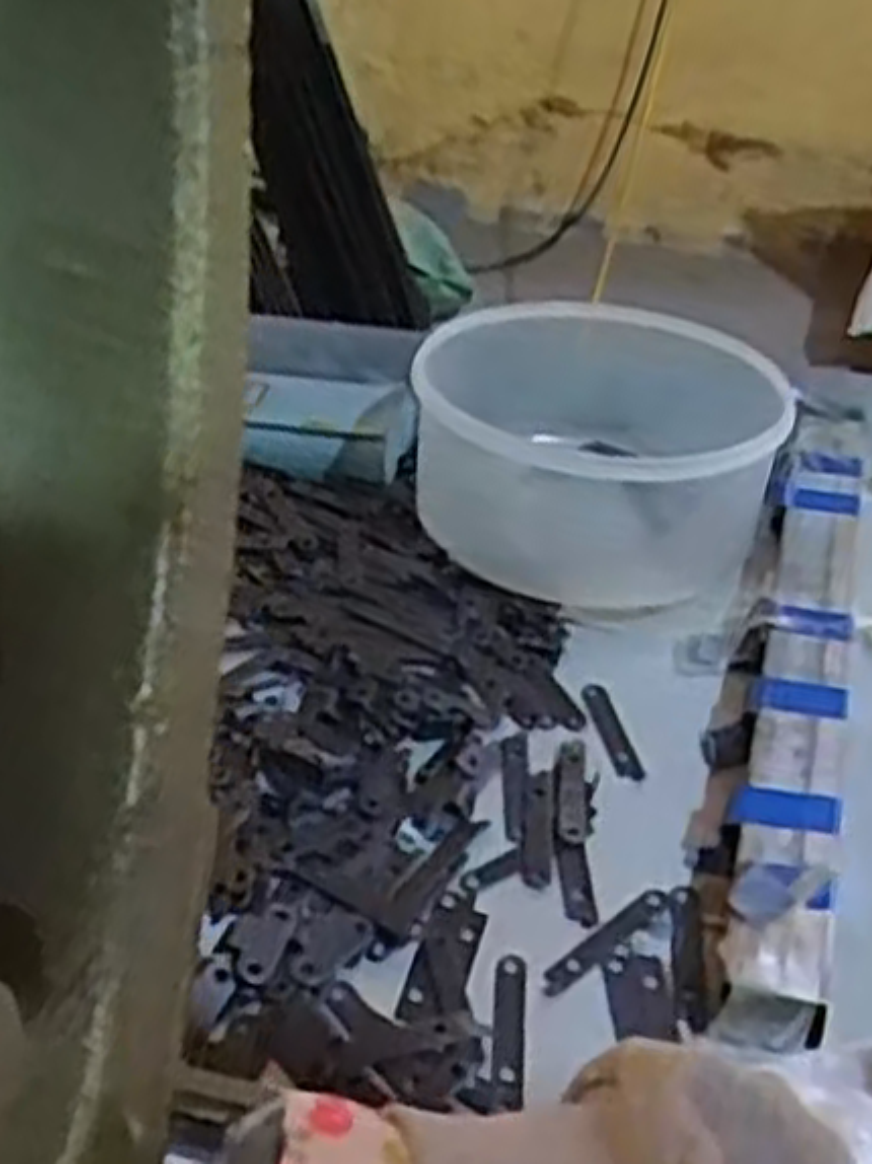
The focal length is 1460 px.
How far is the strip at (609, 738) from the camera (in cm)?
51.6
